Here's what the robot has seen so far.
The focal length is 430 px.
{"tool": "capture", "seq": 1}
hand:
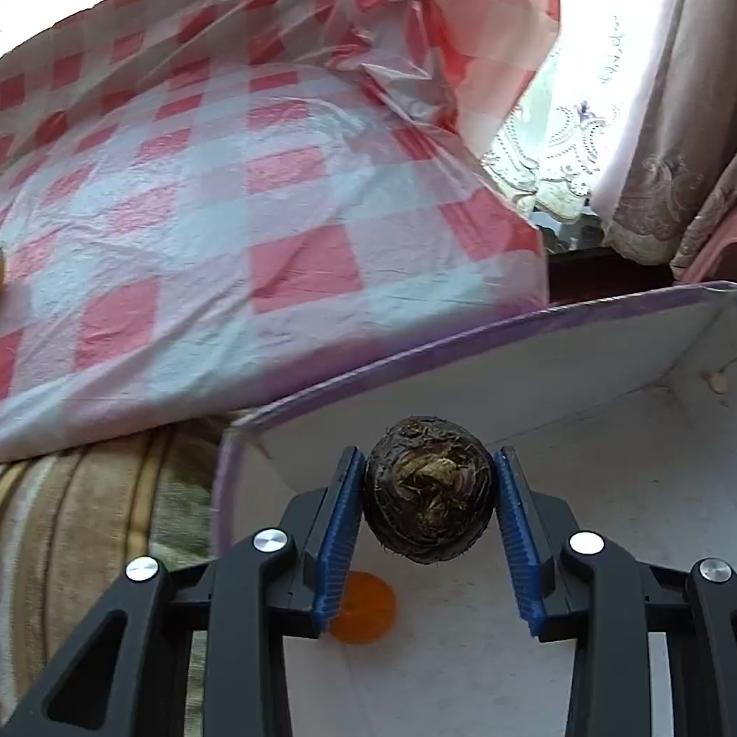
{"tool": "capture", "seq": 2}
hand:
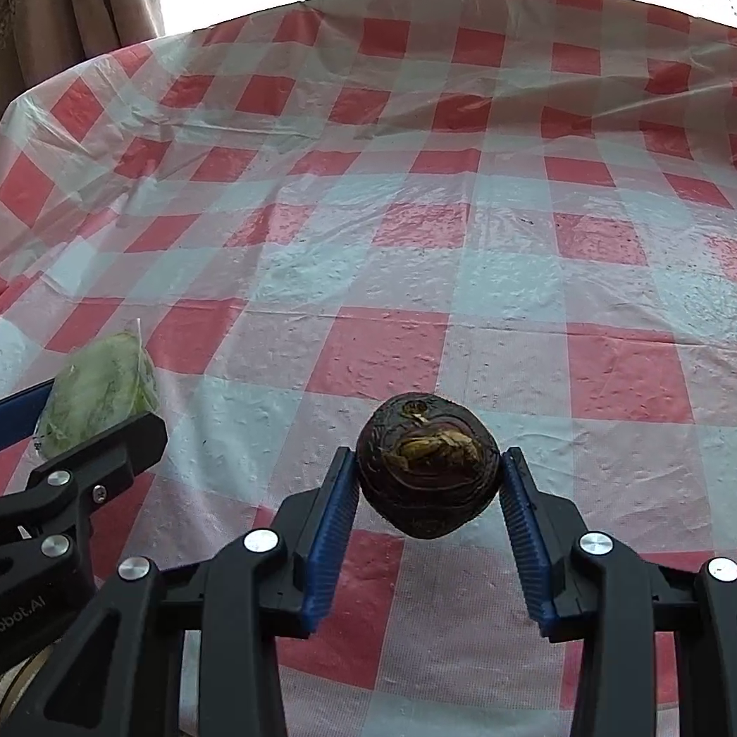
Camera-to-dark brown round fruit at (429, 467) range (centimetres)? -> 10.6
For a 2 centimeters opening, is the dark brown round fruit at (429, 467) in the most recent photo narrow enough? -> no
